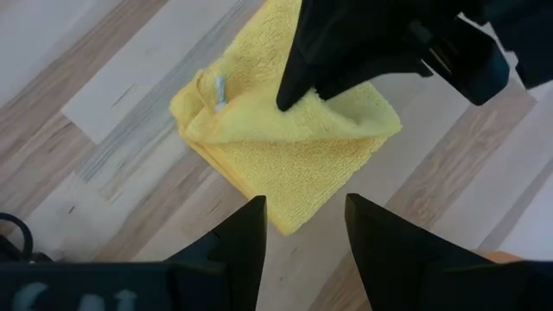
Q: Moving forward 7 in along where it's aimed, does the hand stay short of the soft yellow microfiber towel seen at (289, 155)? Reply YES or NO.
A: NO
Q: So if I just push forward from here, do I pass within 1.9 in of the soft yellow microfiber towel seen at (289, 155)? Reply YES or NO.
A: YES
